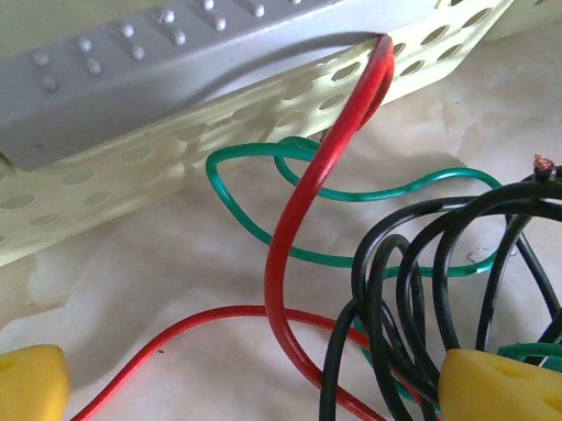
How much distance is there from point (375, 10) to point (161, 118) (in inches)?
1.57

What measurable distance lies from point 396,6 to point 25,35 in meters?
0.140

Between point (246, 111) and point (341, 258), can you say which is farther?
point (341, 258)

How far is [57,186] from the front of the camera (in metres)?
0.097

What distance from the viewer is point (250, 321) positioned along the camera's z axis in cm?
13.1

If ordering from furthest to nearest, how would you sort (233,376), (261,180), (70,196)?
(261,180) → (233,376) → (70,196)

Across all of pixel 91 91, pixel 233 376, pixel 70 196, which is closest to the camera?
pixel 91 91

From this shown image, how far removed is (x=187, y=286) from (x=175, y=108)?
2.96 inches

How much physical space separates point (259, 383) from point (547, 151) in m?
0.131

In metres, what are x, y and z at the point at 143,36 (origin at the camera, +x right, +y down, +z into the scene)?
(-0.020, -0.025, 0.061)

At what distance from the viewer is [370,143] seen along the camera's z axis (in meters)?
0.156

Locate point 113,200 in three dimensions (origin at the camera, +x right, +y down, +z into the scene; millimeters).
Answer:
(-48, -3, 120)

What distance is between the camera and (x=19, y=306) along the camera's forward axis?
12.5cm

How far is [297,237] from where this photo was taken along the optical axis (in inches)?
5.57

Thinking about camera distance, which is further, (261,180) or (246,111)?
(261,180)

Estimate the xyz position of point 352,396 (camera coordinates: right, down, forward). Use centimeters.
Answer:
(2.0, 5.3, 12.4)

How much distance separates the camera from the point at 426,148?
0.518ft

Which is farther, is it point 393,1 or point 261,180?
point 261,180

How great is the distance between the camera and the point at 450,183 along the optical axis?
0.154 metres

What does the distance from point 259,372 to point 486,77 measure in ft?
0.452

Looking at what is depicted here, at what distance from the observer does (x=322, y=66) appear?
10.6cm

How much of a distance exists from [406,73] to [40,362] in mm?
126

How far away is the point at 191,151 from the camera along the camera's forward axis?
0.377 ft
